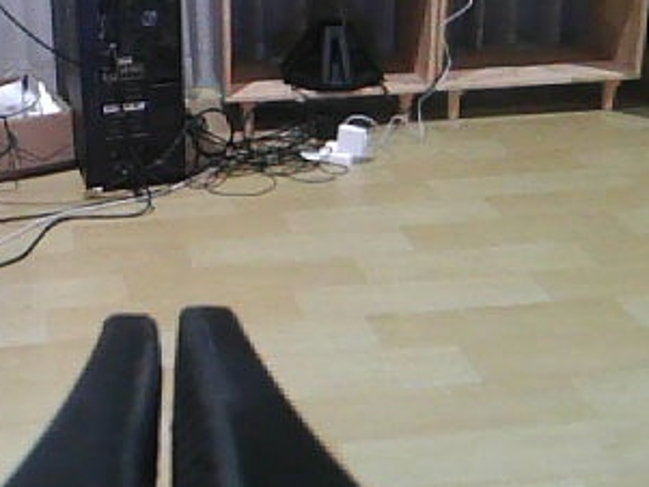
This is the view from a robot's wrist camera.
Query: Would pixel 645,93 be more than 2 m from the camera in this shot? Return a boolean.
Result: true
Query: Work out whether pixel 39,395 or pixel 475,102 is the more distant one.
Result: pixel 475,102
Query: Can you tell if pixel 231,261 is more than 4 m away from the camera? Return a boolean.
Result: false
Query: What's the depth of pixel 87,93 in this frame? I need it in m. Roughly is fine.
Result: approx. 2.5 m
